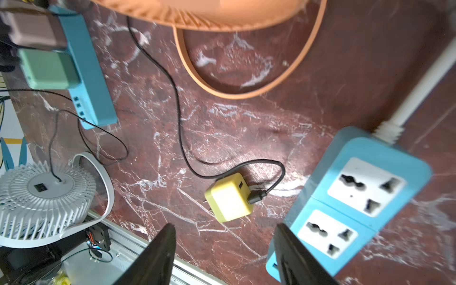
If every pixel's x were replaced by width minus x, which side would the blue power strip seen at [355, 195] land on, right or left?
Options: right | left
Answer: left
Where should a robot be, right or left of the blue power strip seen at [355, 195], to push it away from the side edge of the picture it's nearest?
Options: left | right
Answer: right
Suppose you list the objects from nearest to farthest relative to the camera. Is the blue power strip seen at [355, 195] listed later than the yellow plug seen at [229, 197]?
Options: no | yes
Answer: no
If the yellow plug seen at [229, 197] gets picked up only if it is not closer to the camera than the blue power strip seen at [355, 195], does the yellow plug seen at [229, 197] get picked up?
Options: no | yes
Answer: yes
